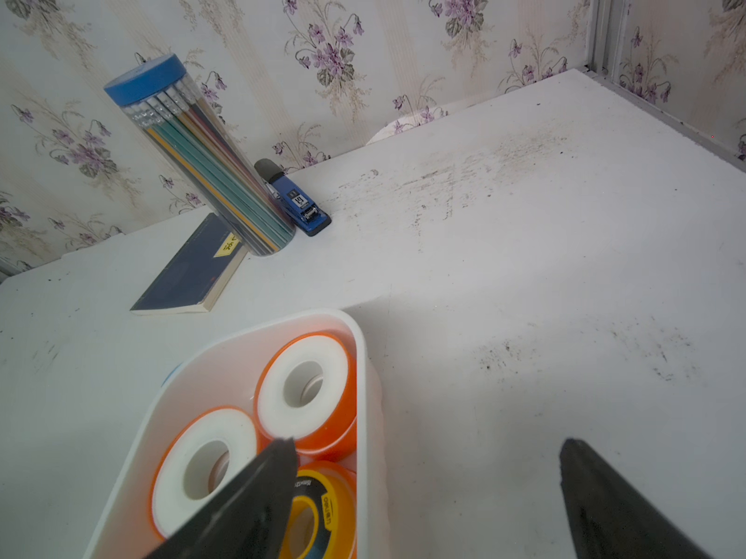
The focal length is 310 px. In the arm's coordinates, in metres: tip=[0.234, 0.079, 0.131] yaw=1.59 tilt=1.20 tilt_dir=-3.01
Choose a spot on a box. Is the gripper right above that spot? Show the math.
Box: at (363, 387)
Spot straight below the gripper: (479, 515)
Offset right in the image: about -0.054 m
Offset up in the image: about 0.052 m
Image right, in the arm's axes = (cos(yaw), sin(yaw)) = (cos(1.59), sin(1.59)) = (-0.019, 1.000)
Image up, in the arm's axes = (-sin(yaw), cos(yaw)) = (-1.000, -0.019)
Move = offset right * image right + offset up * image up = -0.054 * (-0.019, 1.000) + 0.052 * (-1.000, -0.019) = (-0.051, -0.055) m
Goal = tip + move = (0.234, 0.079) + (-0.051, -0.055) = (0.183, 0.024) m
Length of the move = sqrt((-0.051)^2 + (-0.055)^2) = 0.075 m
Lined up (within 0.02 m)? 0.075 >= 0.02, so no
